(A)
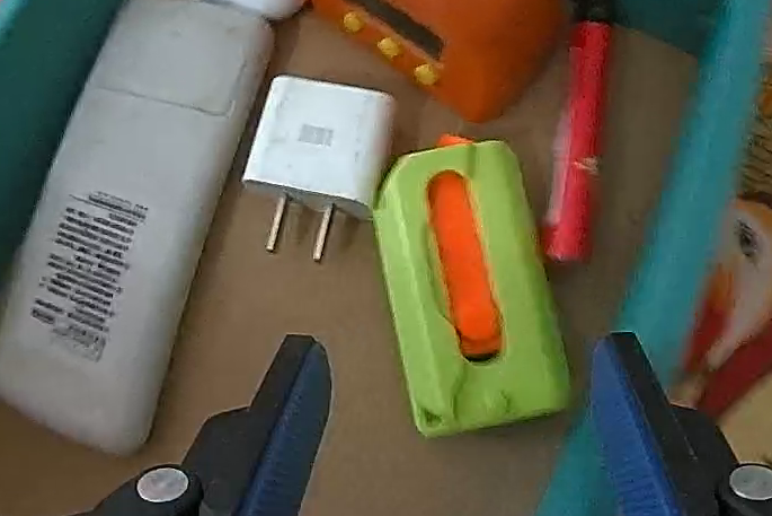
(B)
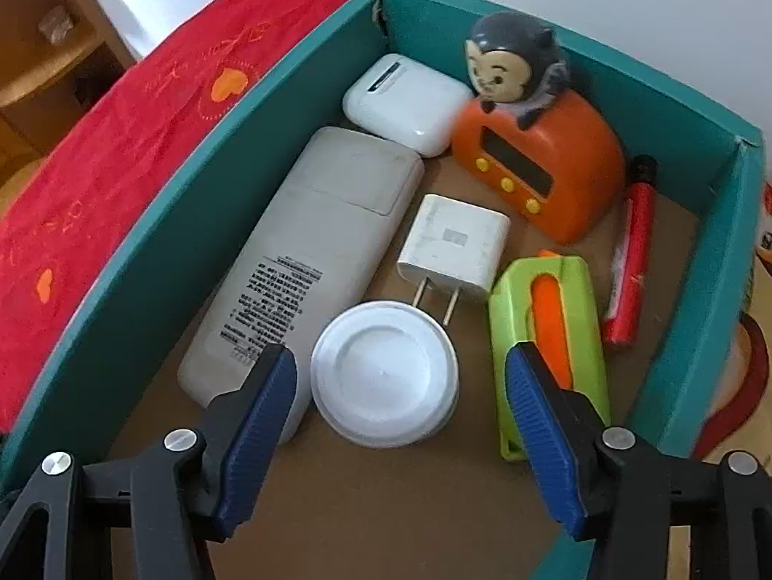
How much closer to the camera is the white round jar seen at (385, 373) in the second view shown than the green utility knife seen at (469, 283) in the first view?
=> 5.0cm
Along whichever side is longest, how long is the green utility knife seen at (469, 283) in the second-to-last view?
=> About 7.1cm
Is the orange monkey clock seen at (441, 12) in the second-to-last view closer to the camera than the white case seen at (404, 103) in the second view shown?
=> Yes
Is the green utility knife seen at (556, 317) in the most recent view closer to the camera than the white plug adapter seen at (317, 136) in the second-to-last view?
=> Yes
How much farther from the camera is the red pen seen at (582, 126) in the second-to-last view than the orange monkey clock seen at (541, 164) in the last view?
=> 2.8cm
